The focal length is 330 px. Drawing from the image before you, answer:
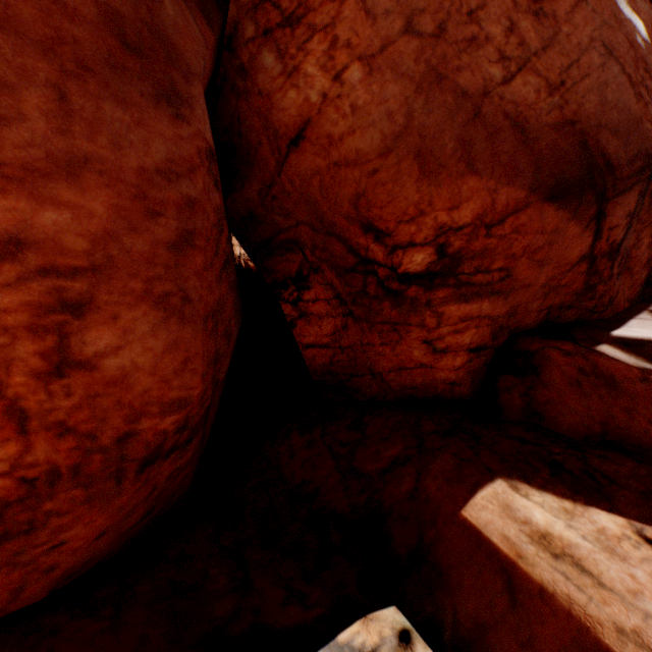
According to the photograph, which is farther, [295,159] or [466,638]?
[295,159]

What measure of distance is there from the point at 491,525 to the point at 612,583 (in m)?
1.26

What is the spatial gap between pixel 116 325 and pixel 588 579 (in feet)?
18.9

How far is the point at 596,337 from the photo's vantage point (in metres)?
6.59

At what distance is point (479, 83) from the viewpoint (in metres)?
5.12

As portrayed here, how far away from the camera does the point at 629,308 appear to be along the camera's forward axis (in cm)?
747

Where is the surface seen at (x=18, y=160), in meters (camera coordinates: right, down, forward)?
(-2.20, -1.19, 2.34)

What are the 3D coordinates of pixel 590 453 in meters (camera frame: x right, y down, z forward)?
(4.30, 2.08, 5.30)

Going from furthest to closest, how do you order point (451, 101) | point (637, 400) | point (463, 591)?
1. point (637, 400)
2. point (451, 101)
3. point (463, 591)

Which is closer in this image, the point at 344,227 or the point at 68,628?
the point at 68,628

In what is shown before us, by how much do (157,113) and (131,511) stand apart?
4.28 metres

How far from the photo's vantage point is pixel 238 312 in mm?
5535

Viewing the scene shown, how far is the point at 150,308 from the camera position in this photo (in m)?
3.23

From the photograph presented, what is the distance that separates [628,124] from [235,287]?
7145mm

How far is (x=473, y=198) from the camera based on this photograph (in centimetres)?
528

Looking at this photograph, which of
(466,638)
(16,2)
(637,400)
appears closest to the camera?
(16,2)

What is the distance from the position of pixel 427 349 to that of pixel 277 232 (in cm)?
383

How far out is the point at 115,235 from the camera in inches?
113

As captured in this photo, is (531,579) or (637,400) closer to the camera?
(531,579)

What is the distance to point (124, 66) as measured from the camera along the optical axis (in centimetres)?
285

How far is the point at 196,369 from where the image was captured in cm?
378

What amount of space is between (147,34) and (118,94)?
695 millimetres

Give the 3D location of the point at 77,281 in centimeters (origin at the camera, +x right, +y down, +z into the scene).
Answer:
(-204, -36, 268)
